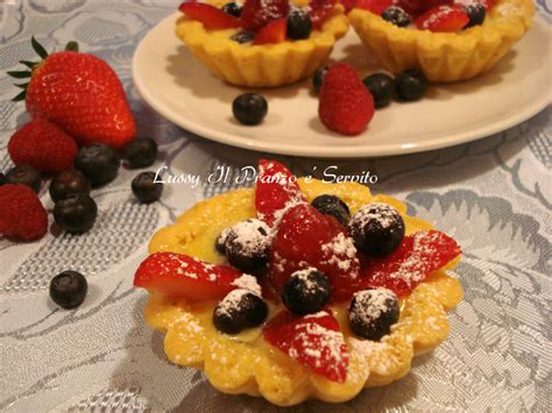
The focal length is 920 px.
Q1. If I'm looking through this camera, how far away is the fruit tart @ (299, 289) (millimetres)? Use a full sentence.
A1. The fruit tart @ (299, 289) has a depth from the camera of 231 millimetres.

Q2. What depth does the camera see the strawberry slice with white flesh @ (185, 277) at (millimetres)? Use a full sentence.
A2. The strawberry slice with white flesh @ (185, 277) is at a depth of 242 millimetres.

Q3. Length of the straight line joining the small tartlet @ (250, 347) and the blueberry @ (239, 312) (millimetres)? Use a full sentence.
A3. The distance from the small tartlet @ (250, 347) to the blueberry @ (239, 312) is 10 millimetres.

Q4. distance the fruit tart @ (299, 289) and the point at (268, 208)
Measure in millimetres. Use a full sentence.
A4. The 3D distance between the fruit tart @ (299, 289) and the point at (268, 208) comes to 43 millimetres.

Q5. How much distance separates the camera from the blueberry @ (239, 312) (millimetres)? Use a full sentence.
A5. In this image, the depth of the blueberry @ (239, 312) is roughly 237 millimetres.

Q6. I need to know if the small tartlet @ (250, 347) is closer than 400 millimetres to the camera.
A6. Yes.

Q7. Which sits closer to the camera, the point at (394, 126) or the point at (268, 208), in this frame? Use a full sentence.
A7. Between the point at (394, 126) and the point at (268, 208), the lens is nearest to the point at (268, 208).

Q8. Relative to the camera, is the point at (524, 261) farther off than the point at (318, 307)?
A8. Yes.

